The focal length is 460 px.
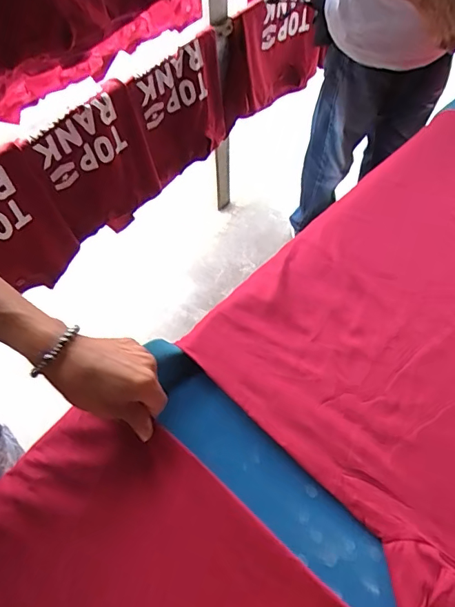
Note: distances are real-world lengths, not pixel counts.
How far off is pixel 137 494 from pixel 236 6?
2294mm

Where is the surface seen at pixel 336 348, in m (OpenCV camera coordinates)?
(0.124, 0.051, 0.519)

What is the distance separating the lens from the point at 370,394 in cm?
49.0

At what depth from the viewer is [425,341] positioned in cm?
53.0

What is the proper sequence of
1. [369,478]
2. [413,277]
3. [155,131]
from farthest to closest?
1. [155,131]
2. [413,277]
3. [369,478]

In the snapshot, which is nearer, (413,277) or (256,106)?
(413,277)

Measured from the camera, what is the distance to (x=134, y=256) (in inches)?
55.92

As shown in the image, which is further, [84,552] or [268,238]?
[268,238]

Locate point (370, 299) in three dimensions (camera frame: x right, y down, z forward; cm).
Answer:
(17.5, -0.5, 55.9)

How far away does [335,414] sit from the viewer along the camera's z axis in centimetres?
47.7

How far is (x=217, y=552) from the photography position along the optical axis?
396mm

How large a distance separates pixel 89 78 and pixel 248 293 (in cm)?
158.3

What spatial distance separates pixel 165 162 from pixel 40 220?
42.2 cm

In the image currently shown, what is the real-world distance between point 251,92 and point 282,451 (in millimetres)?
1277

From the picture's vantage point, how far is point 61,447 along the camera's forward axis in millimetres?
450

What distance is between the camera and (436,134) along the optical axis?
71.9cm

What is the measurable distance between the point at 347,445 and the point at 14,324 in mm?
333

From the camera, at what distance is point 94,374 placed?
38.7cm

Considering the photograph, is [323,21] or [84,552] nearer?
[84,552]

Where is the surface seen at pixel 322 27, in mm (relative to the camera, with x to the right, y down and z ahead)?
(226, -652, 1082)

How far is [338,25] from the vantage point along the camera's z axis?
0.995 meters

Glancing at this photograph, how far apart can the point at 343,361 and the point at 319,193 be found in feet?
3.339

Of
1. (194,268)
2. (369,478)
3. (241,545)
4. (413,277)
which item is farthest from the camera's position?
(194,268)
